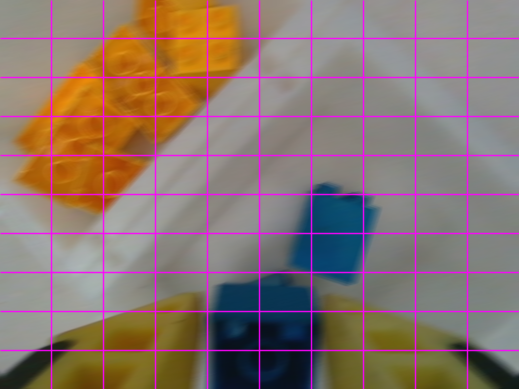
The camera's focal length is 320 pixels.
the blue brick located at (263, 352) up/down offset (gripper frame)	0.3 cm down.
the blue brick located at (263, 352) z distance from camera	8.4 cm.
